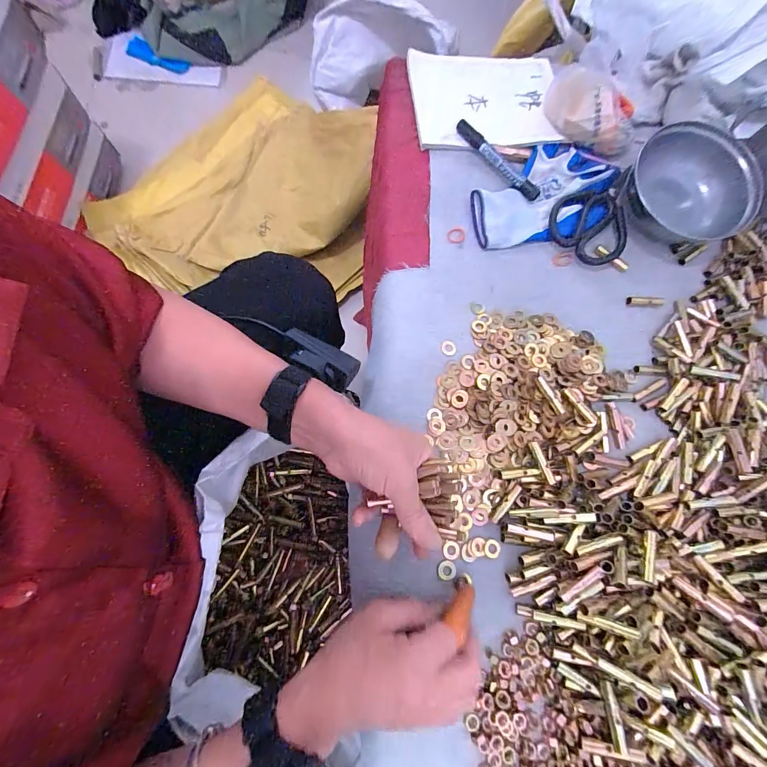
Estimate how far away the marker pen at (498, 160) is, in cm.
44.0
